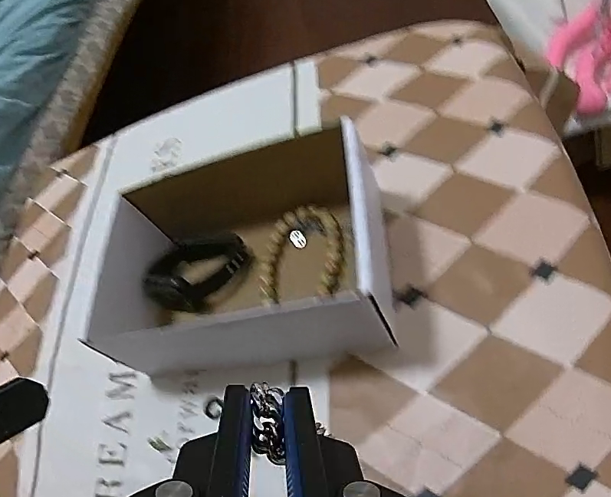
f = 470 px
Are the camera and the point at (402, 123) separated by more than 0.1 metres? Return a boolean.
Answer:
true
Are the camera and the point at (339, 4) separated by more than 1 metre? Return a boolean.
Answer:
true
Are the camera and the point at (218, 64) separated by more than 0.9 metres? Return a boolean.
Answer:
true
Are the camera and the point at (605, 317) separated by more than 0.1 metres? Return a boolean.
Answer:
true
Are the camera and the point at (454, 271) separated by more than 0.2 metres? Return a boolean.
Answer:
true
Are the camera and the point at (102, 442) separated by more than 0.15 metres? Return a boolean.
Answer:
true
